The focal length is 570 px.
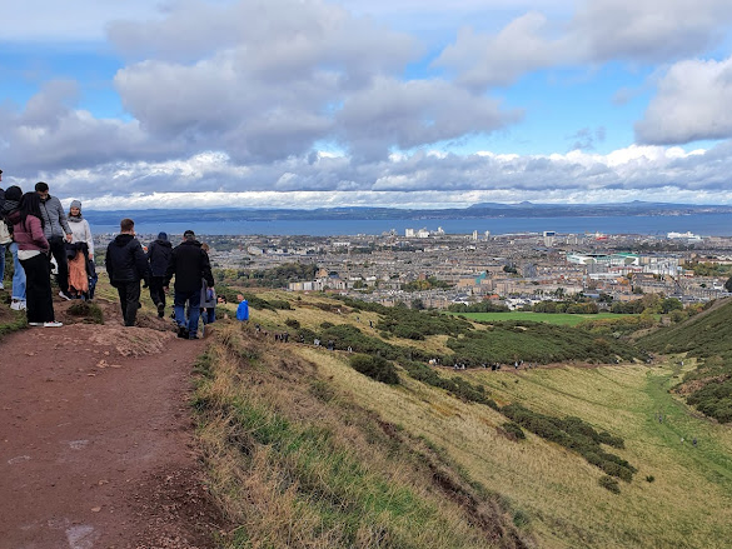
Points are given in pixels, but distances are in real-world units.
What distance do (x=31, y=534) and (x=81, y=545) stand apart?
1.36 ft

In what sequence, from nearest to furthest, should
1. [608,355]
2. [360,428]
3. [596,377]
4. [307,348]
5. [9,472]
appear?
[9,472], [360,428], [307,348], [596,377], [608,355]

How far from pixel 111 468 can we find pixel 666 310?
84.7 metres

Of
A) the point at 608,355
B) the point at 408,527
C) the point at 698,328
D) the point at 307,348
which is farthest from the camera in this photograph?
the point at 698,328

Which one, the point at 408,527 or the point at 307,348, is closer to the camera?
the point at 408,527

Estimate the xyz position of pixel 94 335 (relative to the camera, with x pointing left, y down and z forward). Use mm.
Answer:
(4494, 1021, 9669)

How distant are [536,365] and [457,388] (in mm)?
12540

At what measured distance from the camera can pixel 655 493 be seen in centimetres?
1811

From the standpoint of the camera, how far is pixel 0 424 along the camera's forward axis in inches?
250

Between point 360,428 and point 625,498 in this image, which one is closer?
point 360,428

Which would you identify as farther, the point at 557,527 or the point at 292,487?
the point at 557,527

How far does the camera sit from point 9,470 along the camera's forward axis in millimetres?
5358

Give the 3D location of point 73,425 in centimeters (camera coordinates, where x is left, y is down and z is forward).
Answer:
(325, 169, 650)

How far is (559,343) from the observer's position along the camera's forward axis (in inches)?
1645

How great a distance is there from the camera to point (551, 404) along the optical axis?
1050 inches

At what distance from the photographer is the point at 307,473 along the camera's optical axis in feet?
22.3

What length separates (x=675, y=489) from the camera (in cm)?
1874

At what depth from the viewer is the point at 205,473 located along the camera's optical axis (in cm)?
570

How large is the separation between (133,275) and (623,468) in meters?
16.9

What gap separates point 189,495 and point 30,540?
126 centimetres

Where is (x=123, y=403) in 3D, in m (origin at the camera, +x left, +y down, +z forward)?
(3.04, 1.62, 7.31)

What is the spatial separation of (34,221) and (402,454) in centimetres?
803

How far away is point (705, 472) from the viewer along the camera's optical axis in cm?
2065
